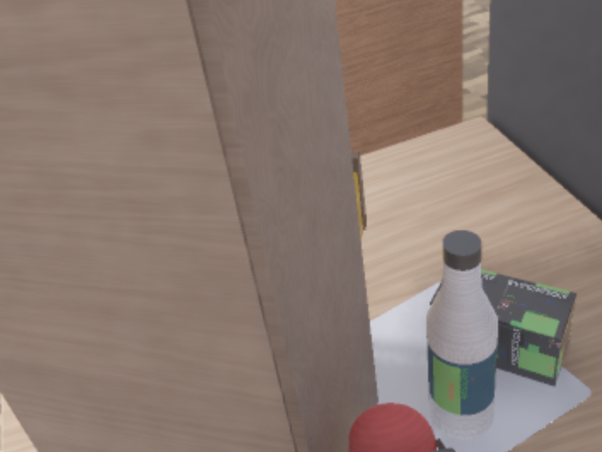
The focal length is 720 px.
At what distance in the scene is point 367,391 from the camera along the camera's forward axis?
0.698m

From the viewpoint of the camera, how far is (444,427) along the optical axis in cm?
72.7

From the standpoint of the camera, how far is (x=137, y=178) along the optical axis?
0.342m

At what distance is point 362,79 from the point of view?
2.304 m

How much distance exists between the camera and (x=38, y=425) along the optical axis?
21.50 inches

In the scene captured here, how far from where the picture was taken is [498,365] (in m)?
0.780

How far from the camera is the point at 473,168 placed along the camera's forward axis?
40.87 inches

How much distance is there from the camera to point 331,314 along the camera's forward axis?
52.5 centimetres

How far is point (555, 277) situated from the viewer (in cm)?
87.1
